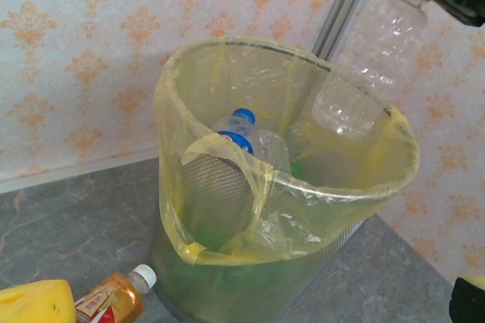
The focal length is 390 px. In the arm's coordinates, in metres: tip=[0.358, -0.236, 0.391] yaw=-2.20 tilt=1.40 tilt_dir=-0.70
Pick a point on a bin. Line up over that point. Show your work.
Bin: at (246, 233)
Spot straight below the gripper: below the picture
Offset right in the picture ≈ 0.037 m
Offset up in the picture ≈ 0.142 m
Picture right, in the arm's axes = (cos(yaw), sin(yaw)) = (cos(-2.20), sin(-2.20)) = (-0.589, -0.808)
Picture up, in the arm's axes = (-sin(yaw), cos(yaw)) = (0.808, -0.589)
Move = offset right * picture right + offset up * picture up = 0.037 * (-0.589, -0.808) + 0.142 * (0.808, -0.589) = (0.093, -0.114) m
New position = tip + move = (0.358, -0.236) + (0.093, -0.114) = (0.451, -0.350) m
Length of the move = sqrt(0.093^2 + (-0.114)^2) = 0.147 m
Lined up already (within 0.02 m)? 0.147 >= 0.02, so no
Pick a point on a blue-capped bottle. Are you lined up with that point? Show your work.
Blue-capped bottle: at (236, 127)
Spot straight below the gripper: below the picture
Offset right in the picture ≈ 0.029 m
Offset up in the picture ≈ 0.329 m
Picture right, in the arm's axes = (cos(yaw), sin(yaw)) = (cos(-2.20), sin(-2.20)) = (-0.589, -0.808)
Picture up, in the arm's axes = (-sin(yaw), cos(yaw)) = (0.808, -0.589)
Move = offset right * picture right + offset up * picture up = 0.029 * (-0.589, -0.808) + 0.329 * (0.808, -0.589) = (0.249, -0.217) m
New position = tip + move = (0.358, -0.236) + (0.249, -0.217) = (0.607, -0.453) m
Length of the move = sqrt(0.249^2 + (-0.217)^2) = 0.330 m
Lined up (within 0.02 m)? 0.330 >= 0.02, so no
